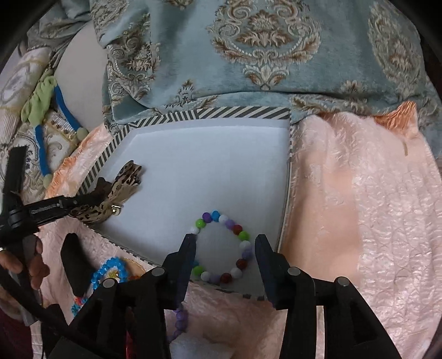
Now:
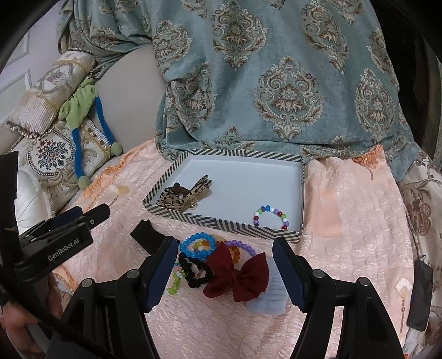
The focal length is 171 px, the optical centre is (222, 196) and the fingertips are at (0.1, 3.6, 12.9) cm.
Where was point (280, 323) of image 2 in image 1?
out of view
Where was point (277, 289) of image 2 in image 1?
out of view
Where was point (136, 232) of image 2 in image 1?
[62, 251]
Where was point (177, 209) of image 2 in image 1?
[93, 221]
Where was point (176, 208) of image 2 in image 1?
[92, 220]
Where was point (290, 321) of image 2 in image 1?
out of view
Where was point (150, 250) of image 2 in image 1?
[68, 276]
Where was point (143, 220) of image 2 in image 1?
[69, 234]
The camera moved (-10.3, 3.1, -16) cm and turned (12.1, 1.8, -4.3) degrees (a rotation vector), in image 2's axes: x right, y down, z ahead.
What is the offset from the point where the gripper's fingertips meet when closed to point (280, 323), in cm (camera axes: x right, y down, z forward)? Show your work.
Match in image 1: out of view, so can't triangulate
Estimated depth: about 16.5 cm
Right of the camera: about 7.5 cm
Down from the camera: about 16.5 cm
Offset = (right, down, depth) - fingertips = (7.5, 16.5, 16.5) - (0.1, 3.6, 12.9) = (7.4, 12.9, 3.6) cm
Between the fingers? no
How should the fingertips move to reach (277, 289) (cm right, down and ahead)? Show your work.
Match in image 1: out of view, so can't triangulate
Estimated depth: about 17.7 cm
Right of the camera: about 6.7 cm
Down from the camera: about 11.4 cm
Offset = (right, down, depth) - fingertips = (6.7, 11.4, 17.7) - (0.1, 3.6, 12.9) = (6.6, 7.8, 4.8) cm
Between the fingers? no
